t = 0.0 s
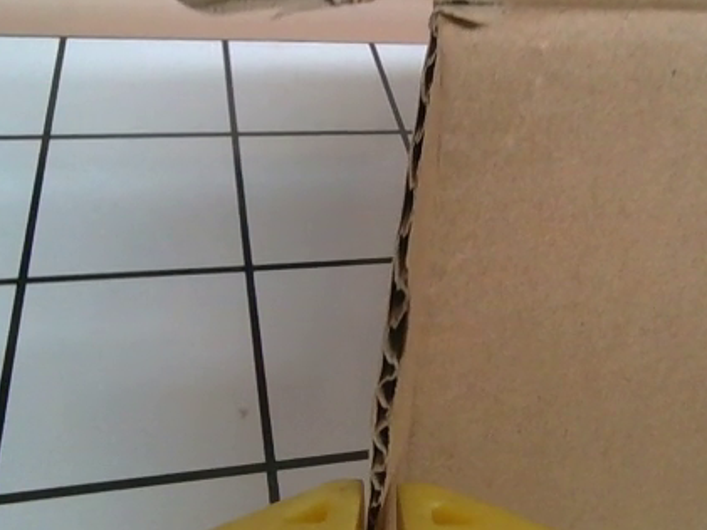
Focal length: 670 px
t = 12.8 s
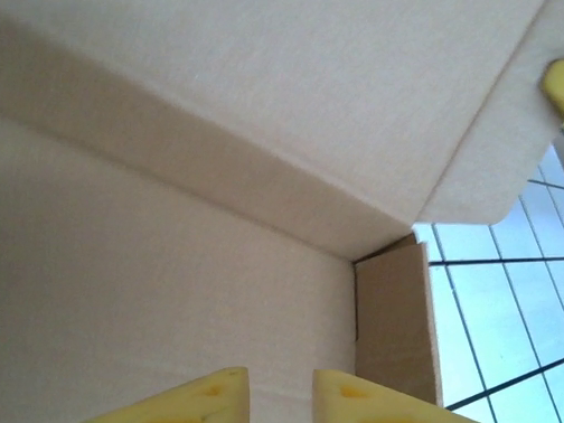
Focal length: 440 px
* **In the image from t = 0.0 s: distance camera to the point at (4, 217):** 12.6 inches
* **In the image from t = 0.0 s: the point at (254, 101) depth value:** 15.8 inches
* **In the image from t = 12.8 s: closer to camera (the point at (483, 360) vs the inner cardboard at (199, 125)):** the inner cardboard at (199, 125)
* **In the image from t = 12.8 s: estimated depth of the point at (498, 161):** 10.0 inches
